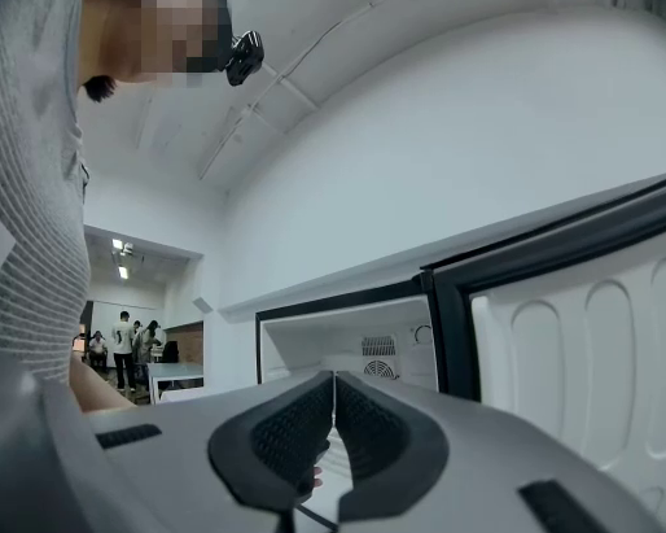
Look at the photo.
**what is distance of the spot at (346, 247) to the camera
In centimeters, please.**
108.8

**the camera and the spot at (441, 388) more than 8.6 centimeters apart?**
Yes

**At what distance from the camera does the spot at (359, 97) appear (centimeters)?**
129.9

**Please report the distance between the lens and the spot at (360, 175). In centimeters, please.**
112.7

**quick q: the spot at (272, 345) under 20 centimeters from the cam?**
No

